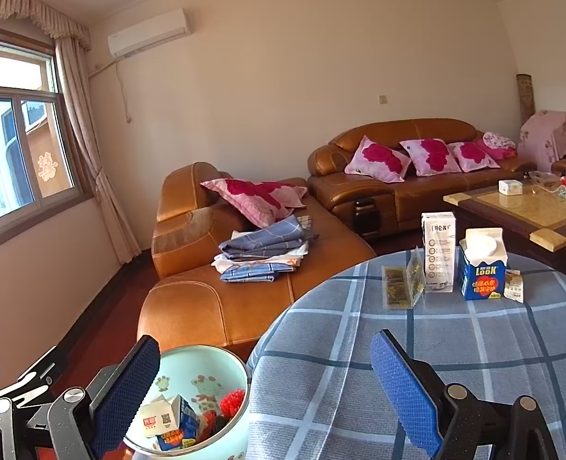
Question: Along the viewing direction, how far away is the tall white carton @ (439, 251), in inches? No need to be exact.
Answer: About 16 in.

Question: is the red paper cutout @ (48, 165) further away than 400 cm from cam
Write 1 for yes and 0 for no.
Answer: 0

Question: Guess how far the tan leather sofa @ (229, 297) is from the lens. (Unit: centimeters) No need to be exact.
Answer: About 102 cm.

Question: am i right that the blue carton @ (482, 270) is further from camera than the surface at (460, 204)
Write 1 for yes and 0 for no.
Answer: 0

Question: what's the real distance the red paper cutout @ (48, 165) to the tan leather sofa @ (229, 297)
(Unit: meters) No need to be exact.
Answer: About 2.13 m.

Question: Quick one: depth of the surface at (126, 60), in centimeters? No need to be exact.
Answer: About 221 cm.

